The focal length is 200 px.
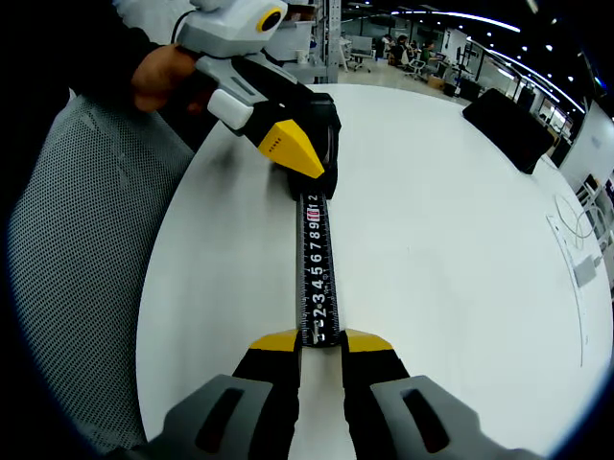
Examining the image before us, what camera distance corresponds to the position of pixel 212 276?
0.485 feet

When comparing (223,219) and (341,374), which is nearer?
(341,374)

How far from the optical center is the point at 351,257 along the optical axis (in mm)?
155

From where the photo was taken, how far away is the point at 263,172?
21.2 centimetres

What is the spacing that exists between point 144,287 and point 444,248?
28.3 cm

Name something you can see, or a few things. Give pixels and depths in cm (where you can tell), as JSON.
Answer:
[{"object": "case", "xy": [317, 144], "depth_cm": 14.6}, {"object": "mesh chair", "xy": [72, 260]}, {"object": "blade", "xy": [317, 264], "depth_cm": 13.8}]

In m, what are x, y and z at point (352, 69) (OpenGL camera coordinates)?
(0.747, 3.351, -3.043)

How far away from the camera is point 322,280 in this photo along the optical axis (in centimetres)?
13.2

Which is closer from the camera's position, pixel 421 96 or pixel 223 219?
pixel 223 219

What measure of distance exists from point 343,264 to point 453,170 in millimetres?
208

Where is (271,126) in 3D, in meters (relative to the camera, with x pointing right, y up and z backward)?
(-0.030, 0.075, -0.123)

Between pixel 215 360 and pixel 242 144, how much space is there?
0.851 feet

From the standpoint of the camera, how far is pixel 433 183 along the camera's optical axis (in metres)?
0.202

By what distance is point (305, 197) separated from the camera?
0.563ft

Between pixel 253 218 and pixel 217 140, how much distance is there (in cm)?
18.7

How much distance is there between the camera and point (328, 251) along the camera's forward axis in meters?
0.146

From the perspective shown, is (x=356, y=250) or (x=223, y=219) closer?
(x=356, y=250)

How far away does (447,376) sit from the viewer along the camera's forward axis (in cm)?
9.8
